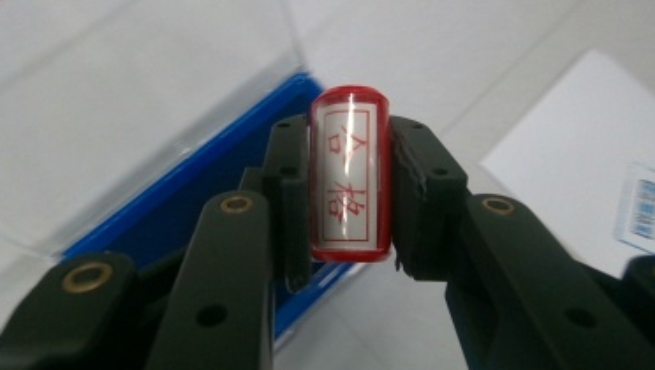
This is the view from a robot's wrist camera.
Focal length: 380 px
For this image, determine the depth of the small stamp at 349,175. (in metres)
It's about 0.102m away.
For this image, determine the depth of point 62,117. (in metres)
It's about 0.180m away.
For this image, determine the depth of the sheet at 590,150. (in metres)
It's about 0.199m away.
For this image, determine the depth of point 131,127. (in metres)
It's about 0.181m away.
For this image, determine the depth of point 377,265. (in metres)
It's about 0.175m away.
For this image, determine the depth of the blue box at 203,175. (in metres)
It's about 0.165m away.
